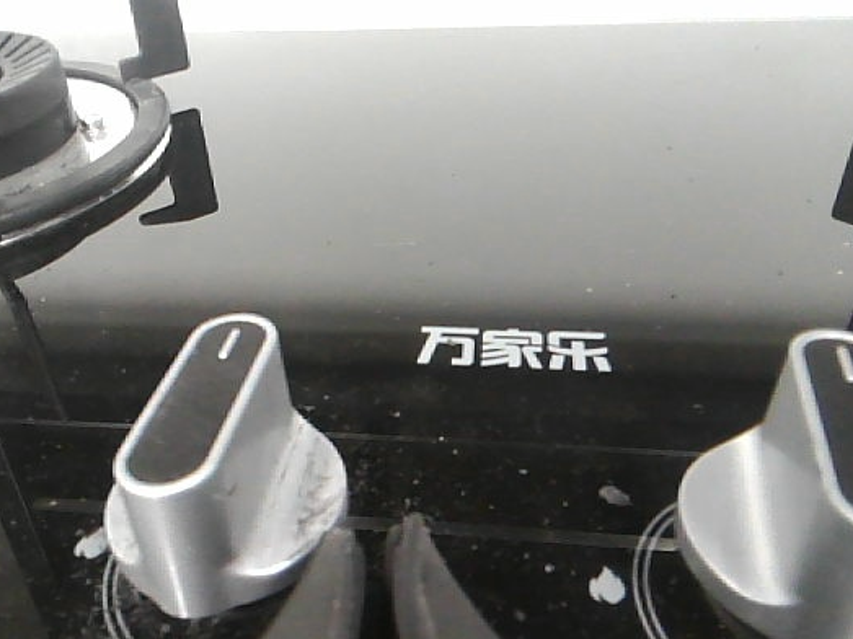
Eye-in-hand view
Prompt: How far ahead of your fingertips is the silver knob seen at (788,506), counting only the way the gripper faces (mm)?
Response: 9 mm

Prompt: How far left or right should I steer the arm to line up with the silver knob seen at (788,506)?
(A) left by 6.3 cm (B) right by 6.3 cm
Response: (B)

